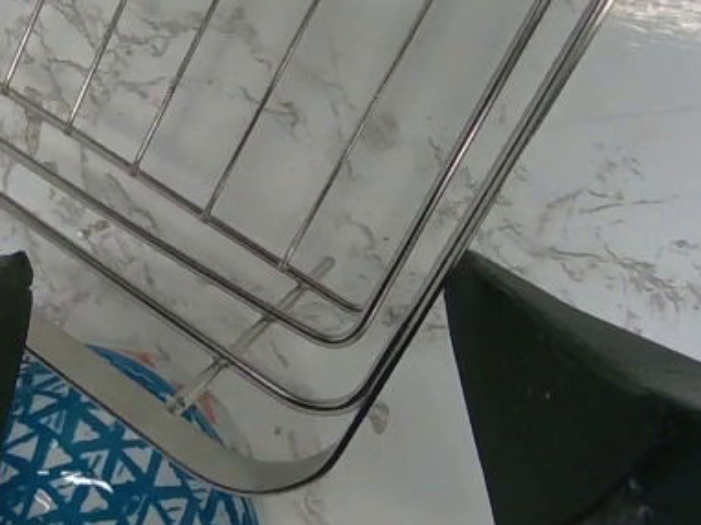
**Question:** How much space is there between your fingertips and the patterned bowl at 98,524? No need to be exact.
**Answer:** 16 centimetres.

